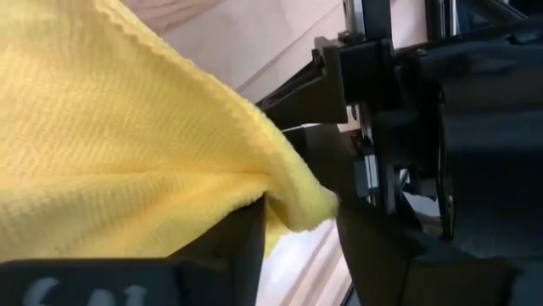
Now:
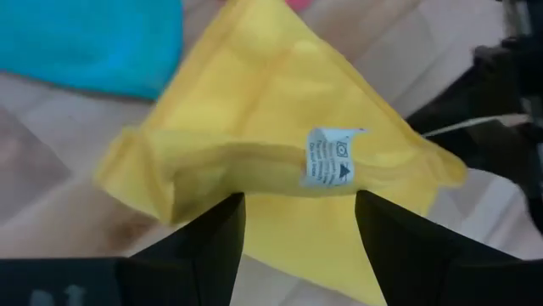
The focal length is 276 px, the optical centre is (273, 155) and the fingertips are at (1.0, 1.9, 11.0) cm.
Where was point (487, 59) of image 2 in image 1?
[320, 51]
